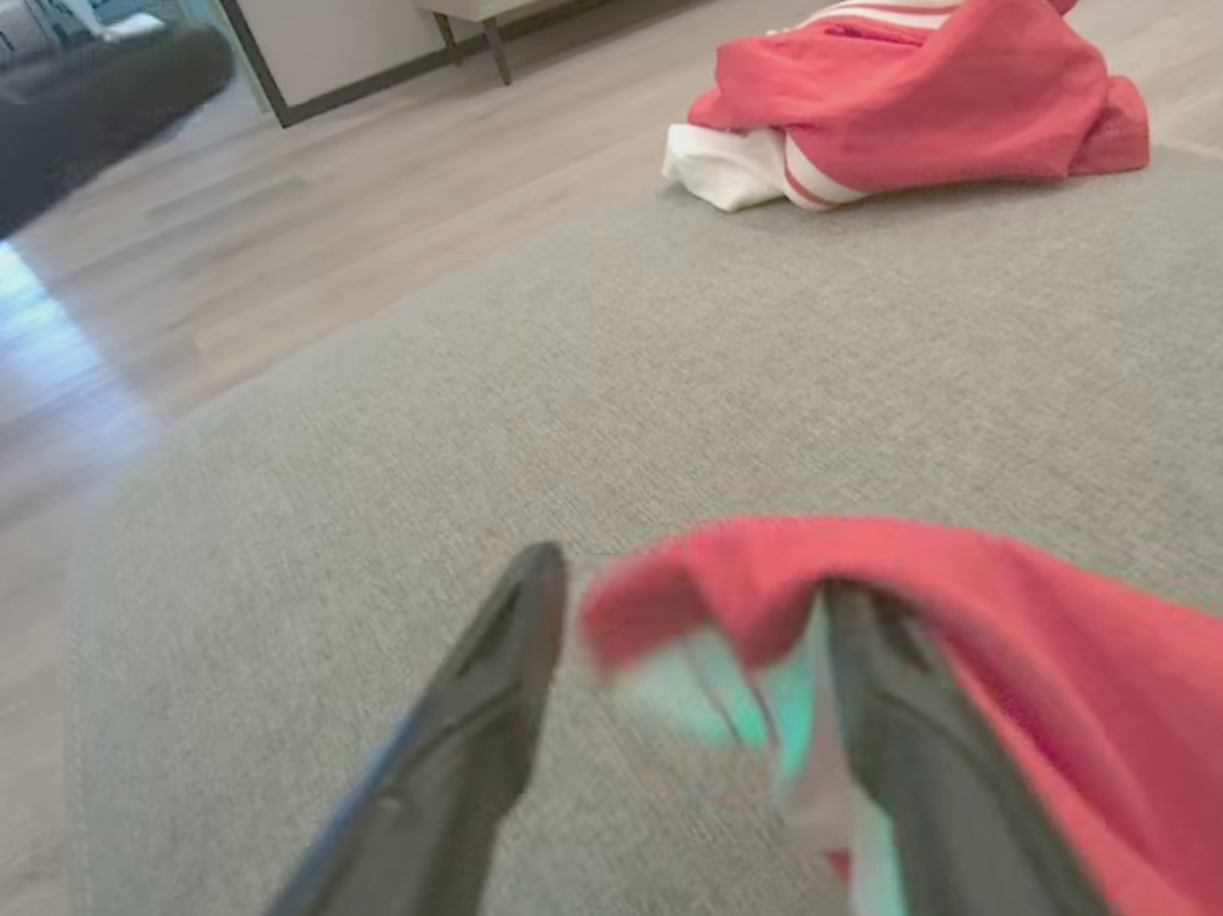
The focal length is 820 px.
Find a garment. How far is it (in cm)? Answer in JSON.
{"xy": [920, 90], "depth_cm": 30.7}
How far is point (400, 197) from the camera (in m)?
1.507
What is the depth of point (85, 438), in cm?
108.9
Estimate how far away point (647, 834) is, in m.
0.165
